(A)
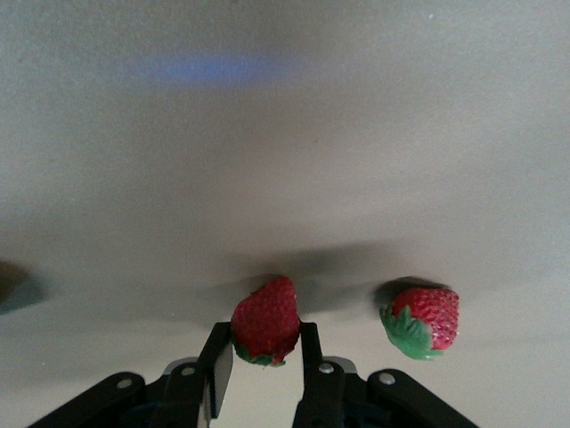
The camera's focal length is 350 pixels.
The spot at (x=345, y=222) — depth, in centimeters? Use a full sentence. In this image, the depth of the spot at (x=345, y=222) is roughly 13.8 centimeters.
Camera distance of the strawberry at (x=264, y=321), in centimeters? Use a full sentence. The distance from the camera to the strawberry at (x=264, y=321) is 14.3 centimeters.
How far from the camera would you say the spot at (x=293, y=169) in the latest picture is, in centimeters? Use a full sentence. From the lens, the spot at (x=293, y=169) in the latest picture is about 12.3 centimeters away.
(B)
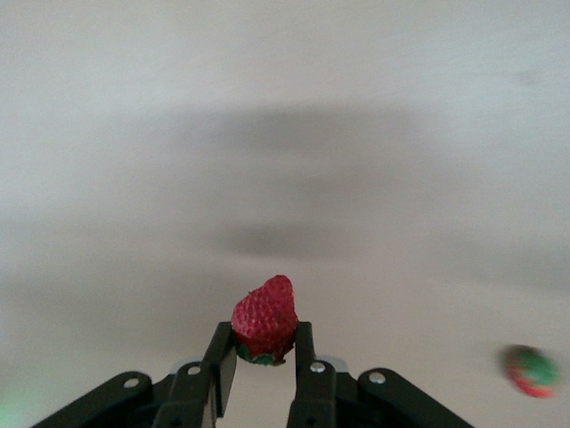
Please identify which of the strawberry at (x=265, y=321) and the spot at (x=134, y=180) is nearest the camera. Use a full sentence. Of the spot at (x=134, y=180) and the strawberry at (x=265, y=321), the one nearer the lens is the strawberry at (x=265, y=321).
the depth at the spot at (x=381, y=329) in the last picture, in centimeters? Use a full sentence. Along the camera's viewing axis, the spot at (x=381, y=329) in the last picture is 31.2 centimeters out.
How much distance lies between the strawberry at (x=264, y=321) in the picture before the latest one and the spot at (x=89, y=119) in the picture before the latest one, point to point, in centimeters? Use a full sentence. Measured point to point, the strawberry at (x=264, y=321) in the picture before the latest one and the spot at (x=89, y=119) in the picture before the latest one are 9.8 centimeters apart.
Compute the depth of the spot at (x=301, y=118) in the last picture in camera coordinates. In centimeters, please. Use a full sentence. In camera coordinates, the spot at (x=301, y=118) in the last picture has a depth of 27.9 centimeters.
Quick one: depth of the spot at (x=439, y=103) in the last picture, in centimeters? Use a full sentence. The photo places the spot at (x=439, y=103) in the last picture at a depth of 24.7 centimeters.
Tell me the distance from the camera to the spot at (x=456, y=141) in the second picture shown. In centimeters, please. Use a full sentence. The depth of the spot at (x=456, y=141) in the second picture shown is 25.1 centimeters.
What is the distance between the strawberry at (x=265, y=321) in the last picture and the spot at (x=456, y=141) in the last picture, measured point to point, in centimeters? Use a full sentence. The distance from the strawberry at (x=265, y=321) in the last picture to the spot at (x=456, y=141) in the last picture is 19.7 centimeters.
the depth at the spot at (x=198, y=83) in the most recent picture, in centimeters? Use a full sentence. In camera coordinates, the spot at (x=198, y=83) in the most recent picture has a depth of 29.6 centimeters.
